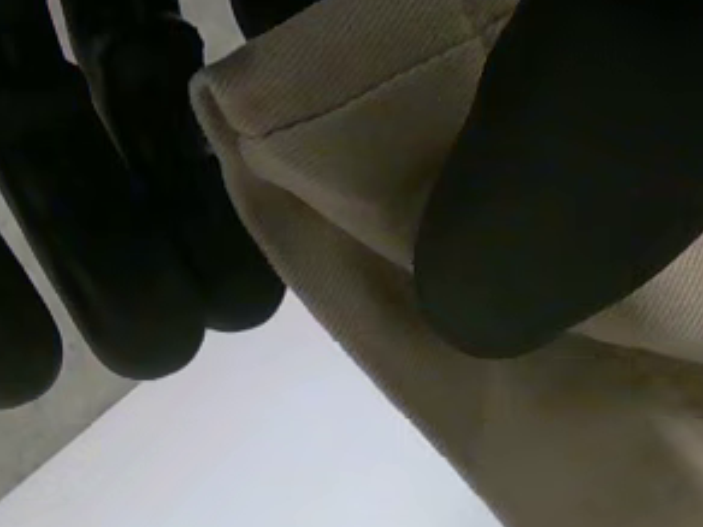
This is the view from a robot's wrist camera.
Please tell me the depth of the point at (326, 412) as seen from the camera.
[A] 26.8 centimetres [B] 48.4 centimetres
B
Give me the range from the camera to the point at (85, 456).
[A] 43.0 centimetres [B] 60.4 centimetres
B
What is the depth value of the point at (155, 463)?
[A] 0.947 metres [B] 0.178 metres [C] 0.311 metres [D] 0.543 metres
D
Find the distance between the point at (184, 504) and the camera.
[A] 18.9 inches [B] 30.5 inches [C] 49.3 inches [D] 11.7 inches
A
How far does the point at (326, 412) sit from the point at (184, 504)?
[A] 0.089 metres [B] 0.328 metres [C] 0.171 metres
A
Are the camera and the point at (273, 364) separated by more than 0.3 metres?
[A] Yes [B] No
A
